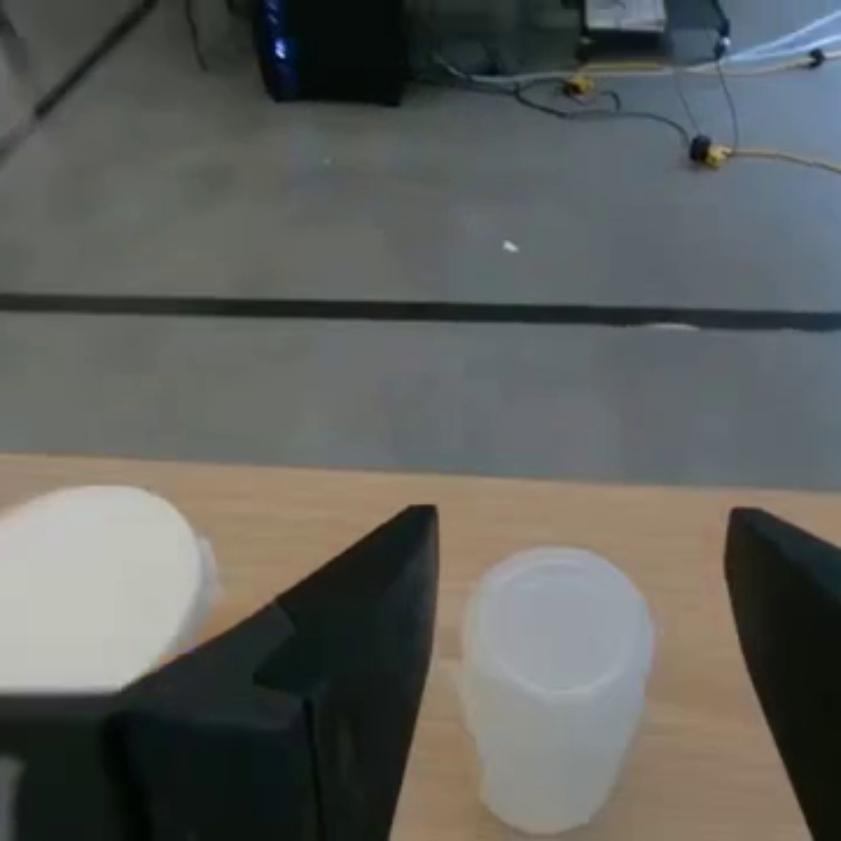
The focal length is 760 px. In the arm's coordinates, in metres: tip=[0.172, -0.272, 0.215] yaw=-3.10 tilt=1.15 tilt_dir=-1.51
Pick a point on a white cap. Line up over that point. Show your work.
White cap: pixel (59, 592)
Going straight down, the gripper lands at: (579, 616)
Error right in the image ≈ -0.083 m
Error up in the image ≈ -0.001 m
Image right, in the arm's axes = (cos(yaw), sin(yaw)) = (cos(-3.10), sin(-3.10)) = (-0.999, -0.042)
Image up, in the arm's axes = (-sin(yaw), cos(yaw)) = (0.042, -0.999)
Move = error right * image right + error up * image up = -0.083 * (-0.999, -0.042) + (-0.001) * (0.042, -0.999) = (0.083, 0.004) m
New position = tip + move = (0.172, -0.272) + (0.083, 0.004) = (0.255, -0.268) m
Length of the move = sqrt(0.083^2 + 0.004^2) = 0.083 m
Already lined up (within 0.02 m)? 0.083 >= 0.02, so no
